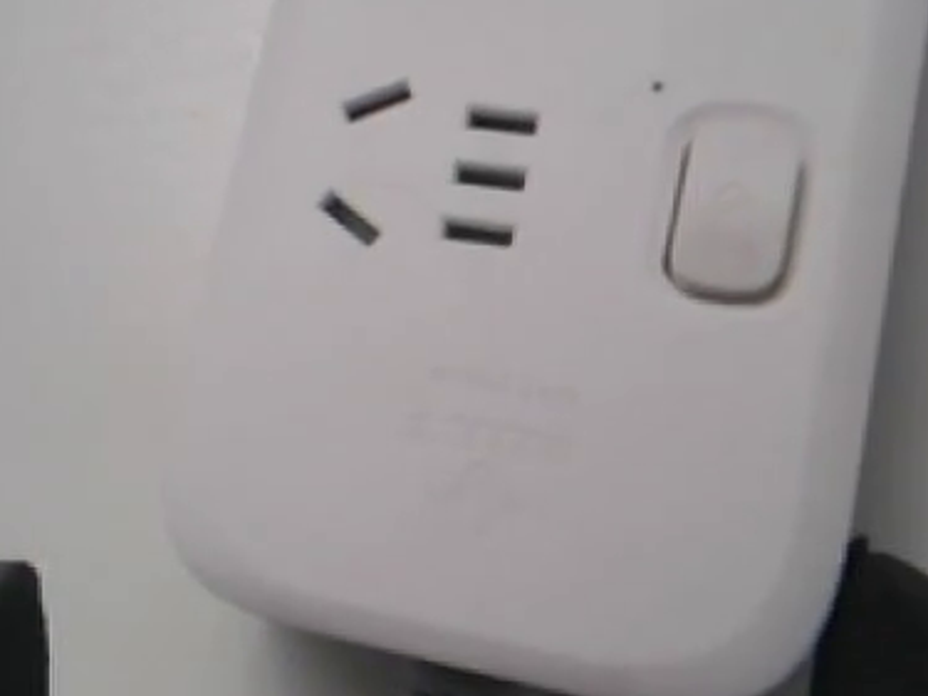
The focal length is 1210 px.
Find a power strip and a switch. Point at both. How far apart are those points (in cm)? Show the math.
Power strip: at (528, 397), depth ≈ 11.1 cm
Switch: at (736, 211), depth ≈ 11.2 cm
Offset across the image ≈ 2.6 cm
Depth offset = 11.2 − 11.1 = 0.1 cm
Distance = √(offset across the image² + depth offset²) = √(2.6² + 0.1²) = 2.6 cm
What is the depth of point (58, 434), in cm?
16.6
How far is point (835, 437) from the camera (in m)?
0.107
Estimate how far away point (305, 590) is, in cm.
11.2
